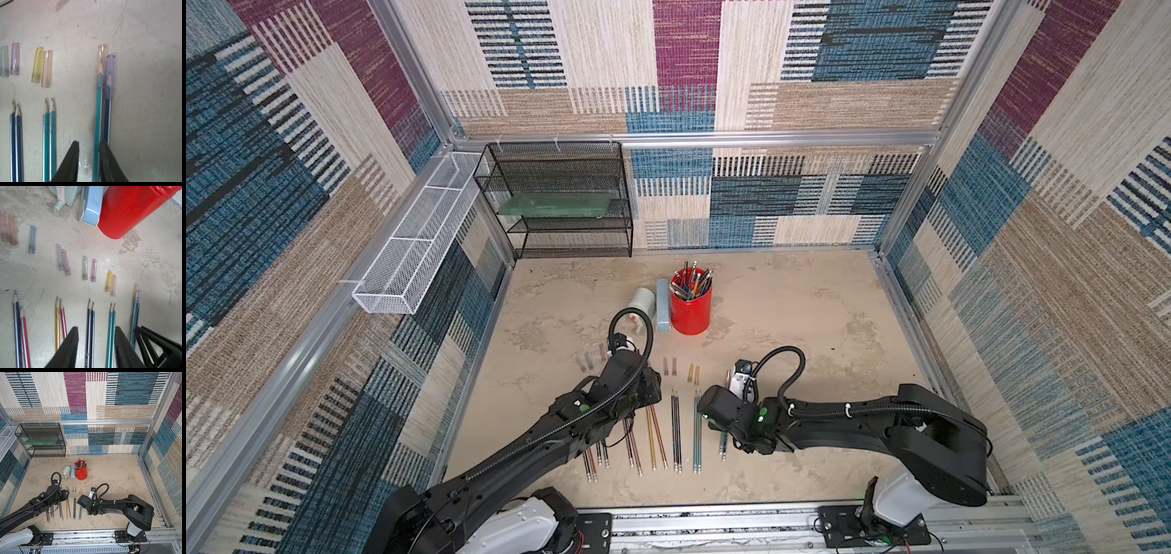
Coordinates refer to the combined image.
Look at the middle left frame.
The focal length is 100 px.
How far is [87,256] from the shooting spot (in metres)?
0.24

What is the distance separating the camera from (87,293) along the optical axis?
0.730ft

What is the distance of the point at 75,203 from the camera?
247 mm

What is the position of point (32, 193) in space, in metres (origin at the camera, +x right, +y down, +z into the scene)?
(-0.118, -0.160, 0.211)

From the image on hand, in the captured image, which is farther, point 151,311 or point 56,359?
point 151,311

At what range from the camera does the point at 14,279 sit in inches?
6.95

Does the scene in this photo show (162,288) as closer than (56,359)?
No

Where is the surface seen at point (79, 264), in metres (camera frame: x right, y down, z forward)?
(-0.025, -0.026, 0.226)

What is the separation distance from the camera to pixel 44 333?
18.0 centimetres

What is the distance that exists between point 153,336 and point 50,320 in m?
0.20

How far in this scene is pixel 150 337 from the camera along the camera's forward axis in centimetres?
20.8

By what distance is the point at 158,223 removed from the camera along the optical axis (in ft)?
1.31

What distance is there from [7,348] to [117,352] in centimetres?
17.0

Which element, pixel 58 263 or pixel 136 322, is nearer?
pixel 58 263

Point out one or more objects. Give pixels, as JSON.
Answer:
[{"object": "see-through covers", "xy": [108, 281]}]

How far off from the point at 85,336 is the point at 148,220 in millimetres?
418

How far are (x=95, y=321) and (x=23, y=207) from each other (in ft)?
0.84

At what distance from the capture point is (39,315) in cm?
18.2
